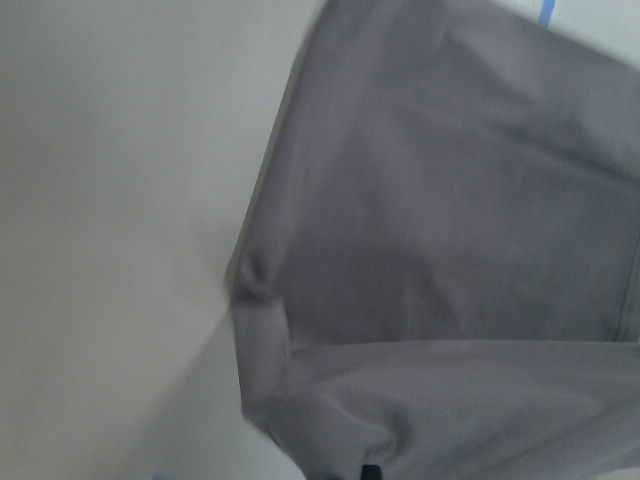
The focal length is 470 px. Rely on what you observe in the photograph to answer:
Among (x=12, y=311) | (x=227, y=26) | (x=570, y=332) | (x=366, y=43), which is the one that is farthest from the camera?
(x=570, y=332)

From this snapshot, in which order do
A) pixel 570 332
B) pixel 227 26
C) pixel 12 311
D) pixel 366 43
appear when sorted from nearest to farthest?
pixel 12 311 → pixel 227 26 → pixel 366 43 → pixel 570 332

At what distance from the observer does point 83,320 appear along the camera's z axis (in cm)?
28.9

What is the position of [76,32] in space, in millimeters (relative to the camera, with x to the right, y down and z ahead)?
(-149, -128, 282)

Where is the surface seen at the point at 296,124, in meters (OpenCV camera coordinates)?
(-0.016, -0.080, 0.314)

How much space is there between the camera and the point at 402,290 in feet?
1.059

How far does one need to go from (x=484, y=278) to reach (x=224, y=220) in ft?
0.619

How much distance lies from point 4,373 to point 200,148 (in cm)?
18.1

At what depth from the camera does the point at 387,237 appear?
323 millimetres

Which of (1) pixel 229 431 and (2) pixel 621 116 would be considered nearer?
(1) pixel 229 431

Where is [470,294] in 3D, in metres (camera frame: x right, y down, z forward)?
(0.107, 0.037, 0.333)

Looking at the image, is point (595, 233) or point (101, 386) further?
point (595, 233)

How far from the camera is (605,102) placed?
14.47 inches

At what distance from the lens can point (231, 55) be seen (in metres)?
0.304

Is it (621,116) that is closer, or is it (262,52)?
(262,52)

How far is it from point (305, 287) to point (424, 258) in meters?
0.087

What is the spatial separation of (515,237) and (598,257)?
79 millimetres

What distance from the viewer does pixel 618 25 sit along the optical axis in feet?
1.227

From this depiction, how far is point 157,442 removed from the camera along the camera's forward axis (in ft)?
0.988

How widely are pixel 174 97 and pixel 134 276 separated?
117mm

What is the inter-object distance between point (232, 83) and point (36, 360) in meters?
0.212

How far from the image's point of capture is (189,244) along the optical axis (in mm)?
302

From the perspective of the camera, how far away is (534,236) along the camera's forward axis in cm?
35.3
